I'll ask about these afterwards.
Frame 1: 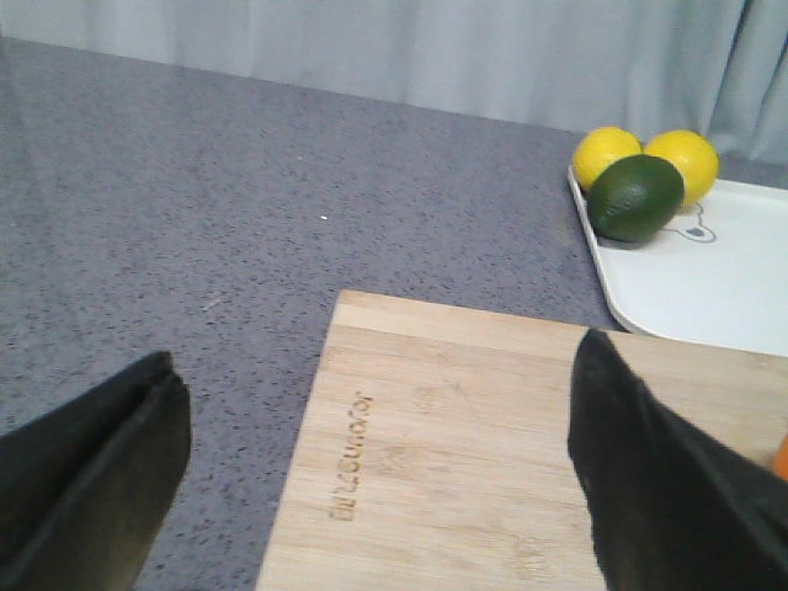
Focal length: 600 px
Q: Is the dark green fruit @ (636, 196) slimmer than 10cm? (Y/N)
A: Y
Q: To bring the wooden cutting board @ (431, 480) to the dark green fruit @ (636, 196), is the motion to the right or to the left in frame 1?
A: Right
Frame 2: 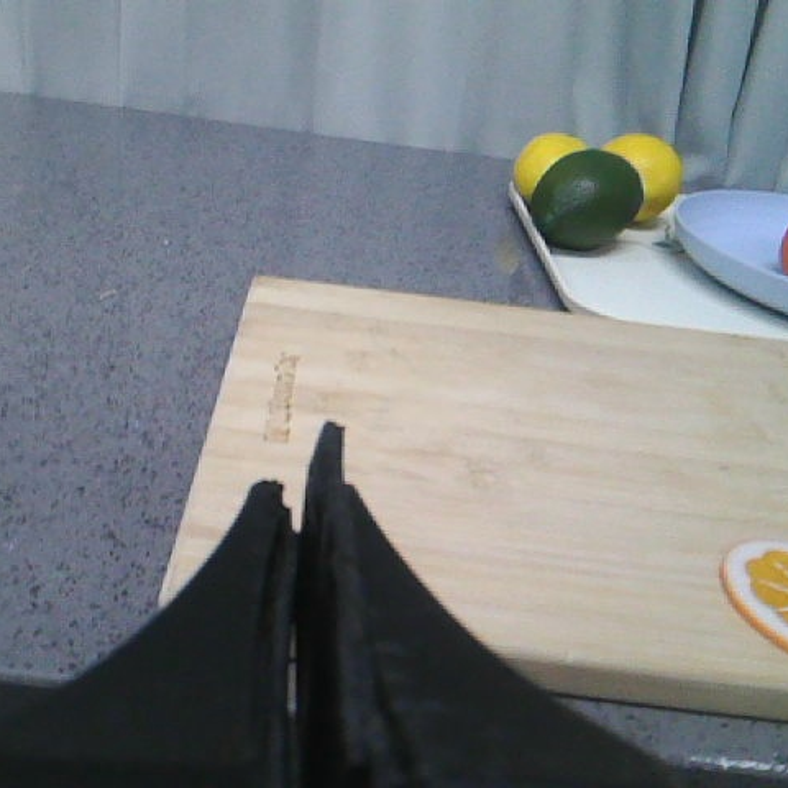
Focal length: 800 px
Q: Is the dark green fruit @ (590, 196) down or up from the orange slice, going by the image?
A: Up
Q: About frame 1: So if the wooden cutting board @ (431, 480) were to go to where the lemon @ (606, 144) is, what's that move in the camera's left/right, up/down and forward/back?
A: Right 17.1cm, up 20.6cm, forward 26.3cm
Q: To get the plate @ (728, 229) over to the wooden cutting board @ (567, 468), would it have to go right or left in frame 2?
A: Left
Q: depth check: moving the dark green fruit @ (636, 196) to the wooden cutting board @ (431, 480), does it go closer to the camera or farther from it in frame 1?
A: Closer
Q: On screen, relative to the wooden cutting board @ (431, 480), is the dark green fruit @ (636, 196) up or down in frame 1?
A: Up
